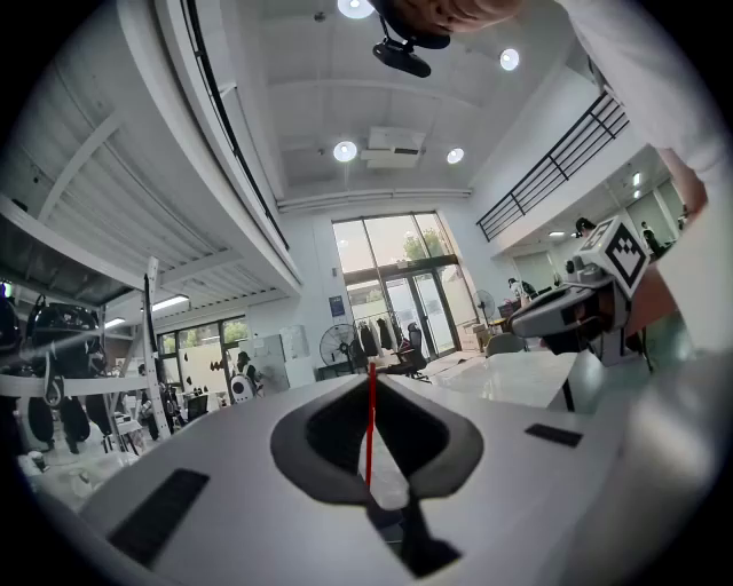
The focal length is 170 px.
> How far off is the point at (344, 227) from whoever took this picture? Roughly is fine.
~4.5 meters
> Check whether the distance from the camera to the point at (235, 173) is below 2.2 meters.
Yep
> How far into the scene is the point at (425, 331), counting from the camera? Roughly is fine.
~4.1 meters
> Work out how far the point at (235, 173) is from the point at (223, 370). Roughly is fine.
~4.1 meters
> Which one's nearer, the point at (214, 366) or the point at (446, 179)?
The point at (214, 366)
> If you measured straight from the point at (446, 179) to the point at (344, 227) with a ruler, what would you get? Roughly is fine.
~3.8 meters
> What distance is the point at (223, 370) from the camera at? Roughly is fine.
~3.1 meters
